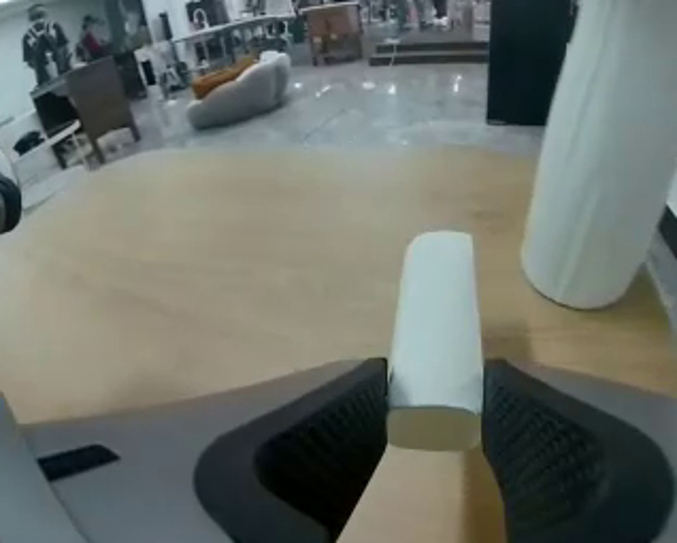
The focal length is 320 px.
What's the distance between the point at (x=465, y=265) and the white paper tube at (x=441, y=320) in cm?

Roughly 2.8 centimeters.

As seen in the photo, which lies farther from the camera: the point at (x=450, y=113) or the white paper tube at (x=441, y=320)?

Farther: the point at (x=450, y=113)

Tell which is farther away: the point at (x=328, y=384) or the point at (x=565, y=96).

That's the point at (x=565, y=96).

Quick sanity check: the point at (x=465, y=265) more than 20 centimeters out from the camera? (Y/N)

N.

